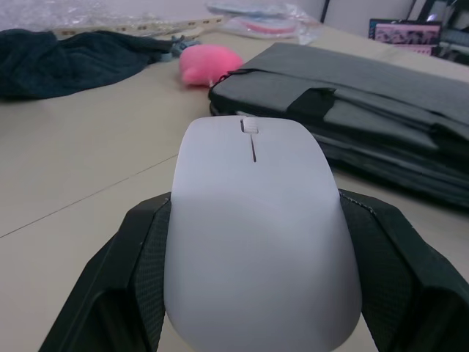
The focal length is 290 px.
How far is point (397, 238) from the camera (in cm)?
6.4
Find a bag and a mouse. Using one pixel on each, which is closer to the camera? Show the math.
Bag: pixel (390, 124), depth ≈ 27.4 cm
Mouse: pixel (261, 270), depth ≈ 7.6 cm
Compare the depths: 7.6 < 27.4
Answer: mouse
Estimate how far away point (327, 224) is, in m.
0.083
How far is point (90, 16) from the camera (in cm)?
47.9
